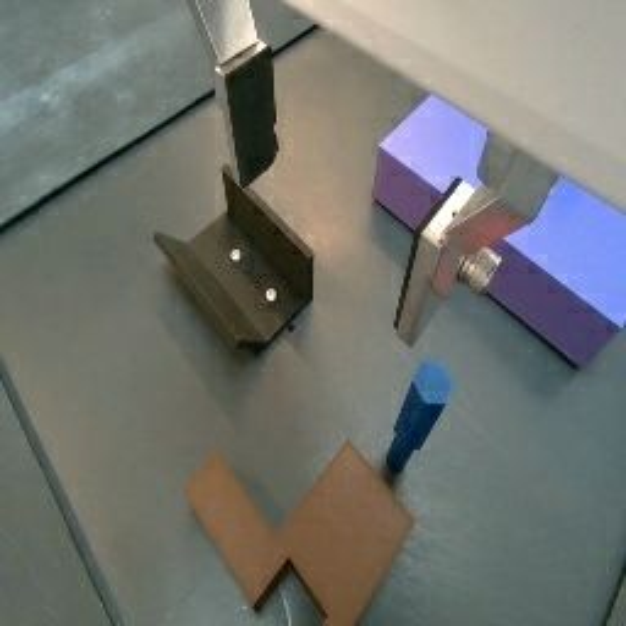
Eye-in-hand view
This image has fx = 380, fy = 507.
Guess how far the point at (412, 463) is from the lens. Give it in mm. 294
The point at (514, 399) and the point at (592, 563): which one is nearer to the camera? point at (592, 563)
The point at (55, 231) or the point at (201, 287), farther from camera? point at (55, 231)
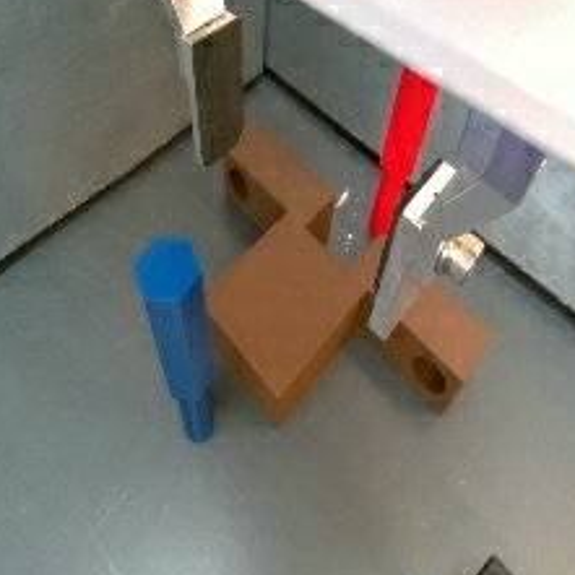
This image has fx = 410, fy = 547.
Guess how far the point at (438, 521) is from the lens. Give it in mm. 200
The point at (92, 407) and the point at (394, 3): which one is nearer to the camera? point at (394, 3)
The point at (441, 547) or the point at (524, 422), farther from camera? point at (524, 422)
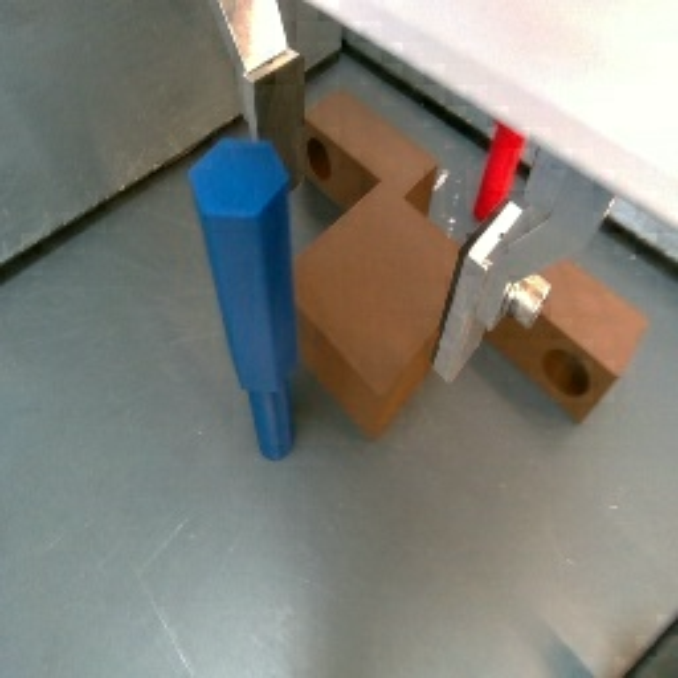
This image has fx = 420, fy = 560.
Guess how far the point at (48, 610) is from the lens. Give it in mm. 143
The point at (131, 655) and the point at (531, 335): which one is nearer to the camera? point at (131, 655)
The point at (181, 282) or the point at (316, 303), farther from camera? point at (181, 282)
